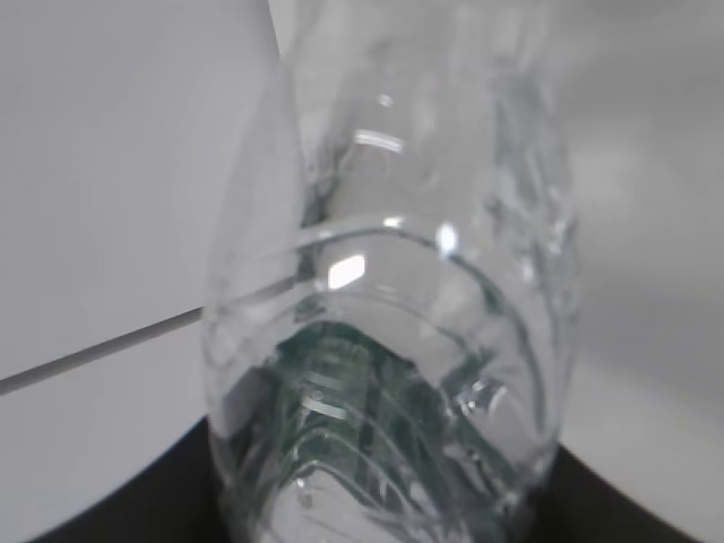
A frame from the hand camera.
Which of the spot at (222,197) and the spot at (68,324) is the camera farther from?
spot at (222,197)
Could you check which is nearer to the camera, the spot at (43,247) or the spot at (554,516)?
spot at (554,516)
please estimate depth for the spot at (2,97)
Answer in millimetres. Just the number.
294
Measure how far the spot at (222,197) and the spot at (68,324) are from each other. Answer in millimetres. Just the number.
117
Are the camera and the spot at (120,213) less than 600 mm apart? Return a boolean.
True
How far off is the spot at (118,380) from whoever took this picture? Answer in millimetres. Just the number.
336
